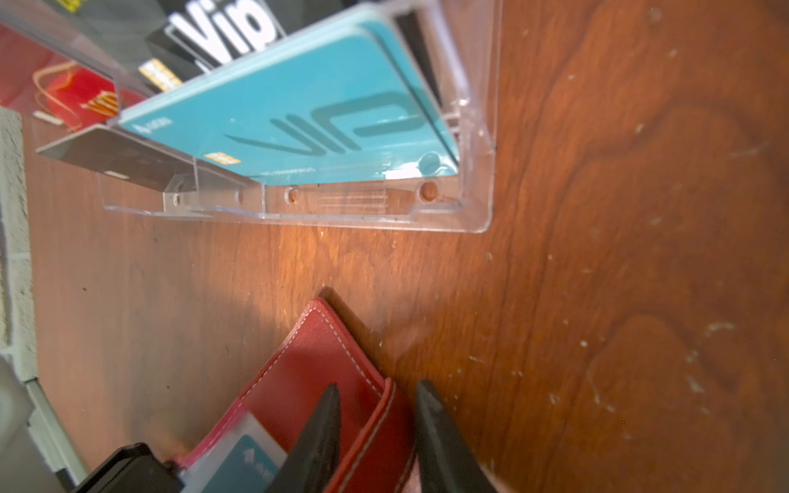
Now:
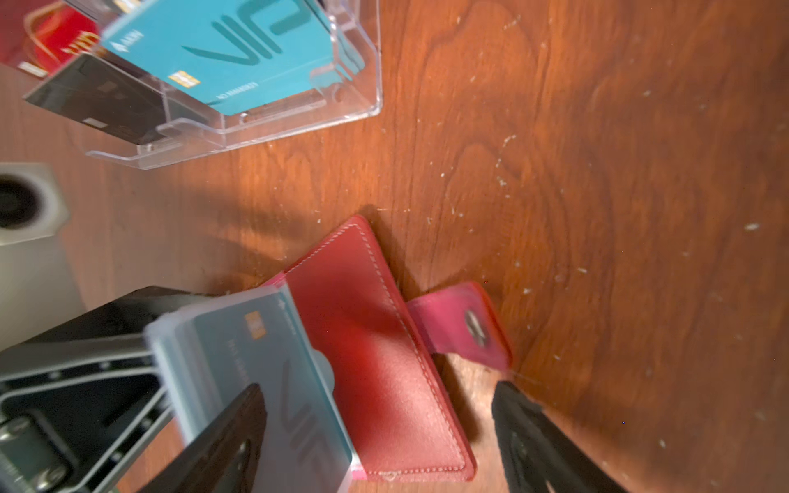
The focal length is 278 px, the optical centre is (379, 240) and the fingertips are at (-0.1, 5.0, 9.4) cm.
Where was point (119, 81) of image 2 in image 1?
[142, 150]
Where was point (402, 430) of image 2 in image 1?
out of view
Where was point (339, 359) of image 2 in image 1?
out of view
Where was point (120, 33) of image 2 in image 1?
[144, 118]
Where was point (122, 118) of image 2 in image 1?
[147, 175]
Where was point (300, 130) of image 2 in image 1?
[364, 224]
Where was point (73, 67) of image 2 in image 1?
[88, 136]
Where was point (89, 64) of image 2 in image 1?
[106, 136]
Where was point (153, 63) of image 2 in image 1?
[185, 144]
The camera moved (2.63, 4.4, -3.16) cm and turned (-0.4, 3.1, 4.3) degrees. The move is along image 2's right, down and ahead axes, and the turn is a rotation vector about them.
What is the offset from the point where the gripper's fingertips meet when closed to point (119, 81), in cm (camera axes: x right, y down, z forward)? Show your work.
Same point in image 1: (142, 150)
Lens distortion: small
Without the rotation = (142, 150) rotated by (0.4, -3.1, -4.3) degrees = (108, 163)
Disparity in y = 163 − 81 = 82 px
Pixels from centre = 163 − 240 = -77 px
Depth = (focal length × move down − pixels from centre × move ahead) ÷ disparity = (278 × 4.4 − (-77) × (-3.16)) ÷ 82 = (1223.2 − 243.32) ÷ 82 = 979.88 ÷ 82 = 11.9 cm
Right of the camera ≈ -11.2 cm
Down from the camera ≈ -6.4 cm
From the fingertips = (right, down, depth) − fingertips = (-11.2, -6.4, 11.9) − (-0.1, 5.0, 9.4) = (-11.1, -11.4, 2.5) cm
Between the fingers? no
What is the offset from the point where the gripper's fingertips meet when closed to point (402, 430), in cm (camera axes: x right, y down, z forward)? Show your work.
Same point in image 1: out of view, so can't triangulate
Depth ≈ 11.5 cm
Right of the camera ≈ 1.0 cm
Down from the camera ≈ 7.4 cm
From the fingertips = (right, down, depth) − fingertips = (1.0, 7.4, 11.5) − (-0.1, 5.0, 9.4) = (1.1, 2.4, 2.1) cm
Between the fingers? no
